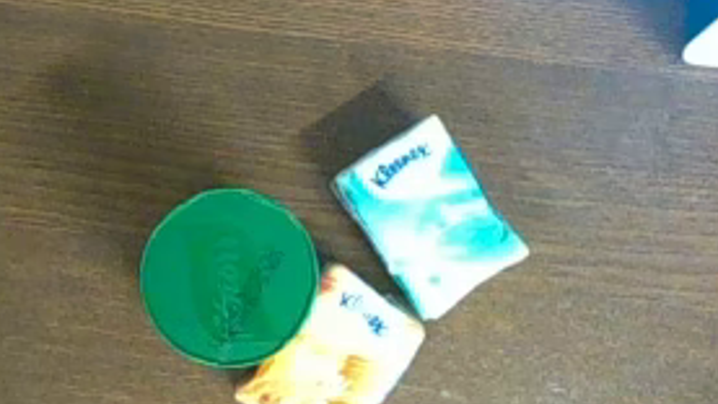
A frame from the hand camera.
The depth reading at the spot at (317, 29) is 40.9 cm.
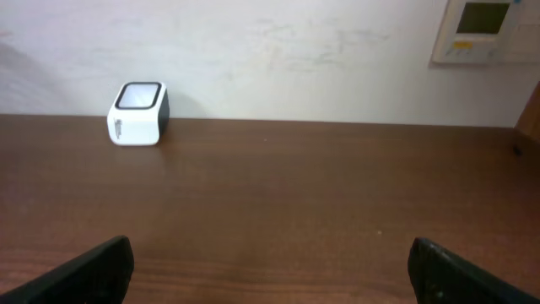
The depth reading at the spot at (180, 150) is 50.0 cm.
